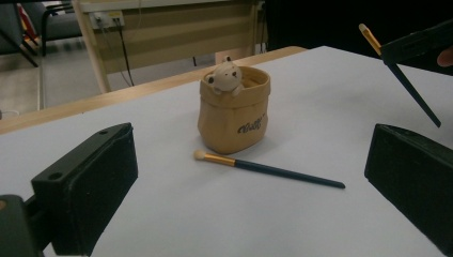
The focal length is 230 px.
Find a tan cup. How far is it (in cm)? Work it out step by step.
Position in the image: (233, 116)
Edge pixels: (199, 108), (266, 112)
Size in pixels = √((266 - 199)² + (112 - 108)²) = 67 px
Physical size ≈ 7.4 cm
Distance from the camera = focal length · physical size / size in pixels = 230 · 7.4 / 67 = 25.4 cm
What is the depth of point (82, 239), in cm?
6.1
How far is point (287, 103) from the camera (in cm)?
36.8
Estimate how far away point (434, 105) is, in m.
0.356
